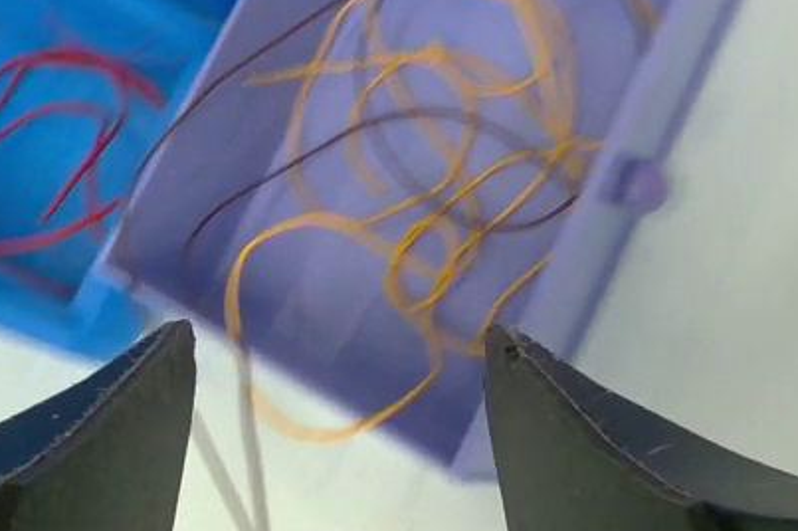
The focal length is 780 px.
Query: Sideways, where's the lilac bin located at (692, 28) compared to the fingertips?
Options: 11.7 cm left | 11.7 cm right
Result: 11.7 cm right
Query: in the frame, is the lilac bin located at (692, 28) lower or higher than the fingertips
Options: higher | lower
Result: higher
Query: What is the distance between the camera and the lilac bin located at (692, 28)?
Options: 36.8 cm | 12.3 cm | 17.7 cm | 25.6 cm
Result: 25.6 cm
